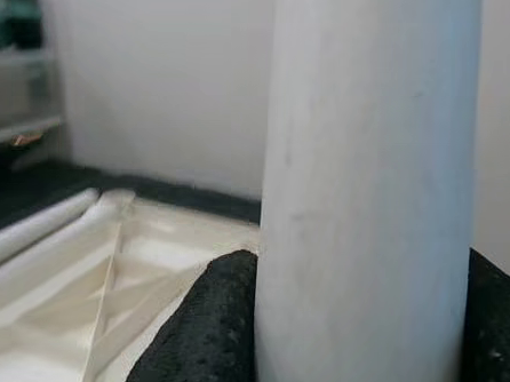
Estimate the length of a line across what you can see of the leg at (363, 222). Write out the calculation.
Actual size ≈ 3.2 cm
Edges: (261, 218), (471, 228)
Size in pixels = √((471 - 261)² + (228 - 218)²) = 210 px
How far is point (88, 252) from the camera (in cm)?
62.8
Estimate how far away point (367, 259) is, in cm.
6.2
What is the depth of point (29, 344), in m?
0.45
